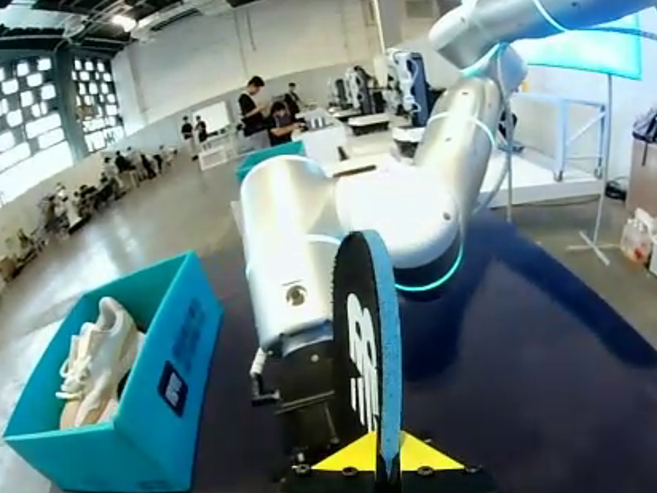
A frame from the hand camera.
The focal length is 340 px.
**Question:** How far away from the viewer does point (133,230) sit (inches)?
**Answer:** Approximately 185.2 in.

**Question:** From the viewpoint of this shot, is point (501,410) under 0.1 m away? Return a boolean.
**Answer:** False

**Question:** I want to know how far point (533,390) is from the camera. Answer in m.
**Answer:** Approximately 0.315 m.

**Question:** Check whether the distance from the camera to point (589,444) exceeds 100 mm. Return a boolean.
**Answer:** True

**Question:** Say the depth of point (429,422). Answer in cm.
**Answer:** Approximately 32.2 cm.

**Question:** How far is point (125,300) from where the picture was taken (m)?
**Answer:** Approximately 0.592 m.

